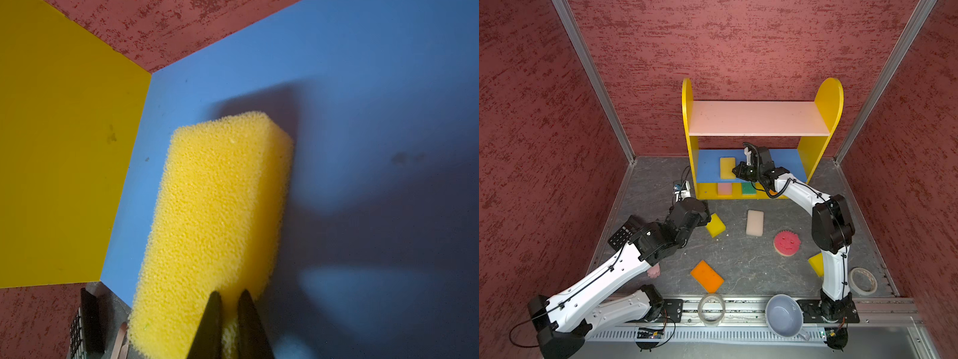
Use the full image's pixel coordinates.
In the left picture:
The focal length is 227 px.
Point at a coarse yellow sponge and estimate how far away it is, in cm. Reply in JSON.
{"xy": [214, 207], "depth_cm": 10.1}
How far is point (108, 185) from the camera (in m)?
0.21
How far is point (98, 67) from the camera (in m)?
0.20
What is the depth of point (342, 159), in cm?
9.8
